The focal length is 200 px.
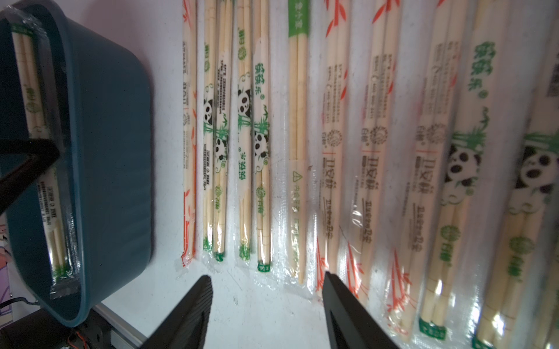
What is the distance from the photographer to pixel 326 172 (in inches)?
4.87

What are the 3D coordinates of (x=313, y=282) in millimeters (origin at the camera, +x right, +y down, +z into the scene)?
(29, 71, 138)

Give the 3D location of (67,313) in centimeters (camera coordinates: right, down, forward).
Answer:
(-18.2, 11.6, 17.4)

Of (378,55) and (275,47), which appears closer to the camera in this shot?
(378,55)

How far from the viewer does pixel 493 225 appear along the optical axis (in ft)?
0.31

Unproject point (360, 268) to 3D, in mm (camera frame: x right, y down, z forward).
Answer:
(55, 54, 121)

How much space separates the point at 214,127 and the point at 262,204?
7.1cm

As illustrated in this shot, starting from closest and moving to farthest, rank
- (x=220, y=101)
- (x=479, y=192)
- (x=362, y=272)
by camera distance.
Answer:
(x=479, y=192) → (x=362, y=272) → (x=220, y=101)

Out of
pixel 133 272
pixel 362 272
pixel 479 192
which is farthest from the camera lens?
pixel 133 272

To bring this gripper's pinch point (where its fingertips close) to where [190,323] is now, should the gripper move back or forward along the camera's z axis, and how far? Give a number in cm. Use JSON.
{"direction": "back", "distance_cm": 2.5}

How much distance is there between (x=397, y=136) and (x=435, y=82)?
0.092 feet

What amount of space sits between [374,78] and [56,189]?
0.28 meters

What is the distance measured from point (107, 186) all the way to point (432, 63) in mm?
226

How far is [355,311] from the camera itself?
0.07 m

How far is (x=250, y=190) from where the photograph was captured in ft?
0.49

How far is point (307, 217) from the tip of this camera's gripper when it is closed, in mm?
51

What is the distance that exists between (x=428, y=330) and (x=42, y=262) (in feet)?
1.20

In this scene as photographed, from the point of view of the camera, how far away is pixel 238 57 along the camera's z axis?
14.4 cm

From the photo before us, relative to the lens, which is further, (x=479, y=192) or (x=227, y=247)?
(x=227, y=247)

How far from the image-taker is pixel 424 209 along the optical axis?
10.4 centimetres

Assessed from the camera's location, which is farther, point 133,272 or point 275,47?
point 133,272

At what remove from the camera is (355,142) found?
0.12m

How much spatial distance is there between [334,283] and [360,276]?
0.160ft

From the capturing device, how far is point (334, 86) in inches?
4.60

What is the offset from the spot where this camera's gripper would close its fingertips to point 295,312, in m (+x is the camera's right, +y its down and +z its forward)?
(0.017, 0.046, 0.053)

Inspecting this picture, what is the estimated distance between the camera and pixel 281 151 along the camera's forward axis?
0.14 meters

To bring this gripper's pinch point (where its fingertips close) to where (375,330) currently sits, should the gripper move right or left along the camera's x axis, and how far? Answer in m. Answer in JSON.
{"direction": "right", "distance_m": 0.032}
